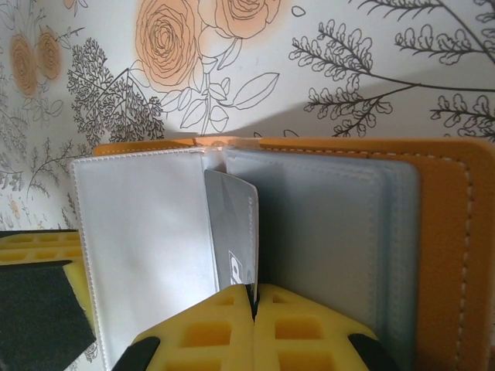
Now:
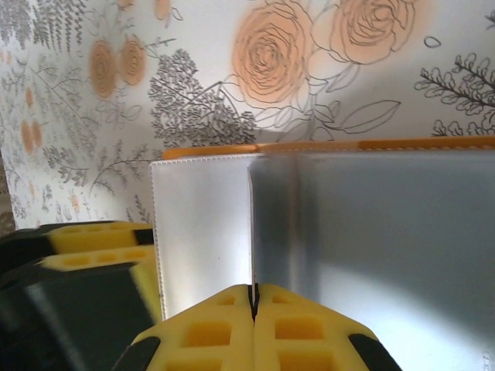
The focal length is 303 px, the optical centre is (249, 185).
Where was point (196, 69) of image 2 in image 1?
[106, 58]
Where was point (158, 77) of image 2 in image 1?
[74, 69]
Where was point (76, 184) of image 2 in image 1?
[13, 189]
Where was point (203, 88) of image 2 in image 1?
[114, 76]
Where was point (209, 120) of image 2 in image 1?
[123, 109]
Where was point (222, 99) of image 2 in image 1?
[131, 86]
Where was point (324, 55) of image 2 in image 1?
[211, 32]
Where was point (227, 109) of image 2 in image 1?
[136, 96]
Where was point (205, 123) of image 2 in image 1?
[119, 112]
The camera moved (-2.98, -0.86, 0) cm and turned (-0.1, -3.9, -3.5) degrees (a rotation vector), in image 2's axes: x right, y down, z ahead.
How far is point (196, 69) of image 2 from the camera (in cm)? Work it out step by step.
Same point in image 1: (106, 58)
Lens distortion: small
Without the rotation = (106, 58) rotated by (0.1, 3.9, 3.5) degrees = (138, 53)
Shift in x = 138 - 196 = -58 px
Pixels from centre = 138 - 249 = -111 px
Depth = (focal length × move right - pixels from centre × move ahead) / shift = (303 × (-2.98) - (-111) × 0) / (-58) = (-902.94 - 0) / (-58) = -902.94 / (-58) = 15.6 cm
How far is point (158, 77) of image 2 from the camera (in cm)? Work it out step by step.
Same point in image 1: (74, 69)
Lens distortion: small
Without the rotation = (74, 69) rotated by (0.1, 3.9, 3.5) degrees = (107, 63)
Shift in x = 107 - 158 = -51 px
Pixels from centre = 107 - 249 = -142 px
Depth = (focal length × move right - pixels from centre × move ahead) / shift = (303 × (-2.98) - (-142) × 0) / (-51) = (-902.94 - 0) / (-51) = -902.94 / (-51) = 17.7 cm
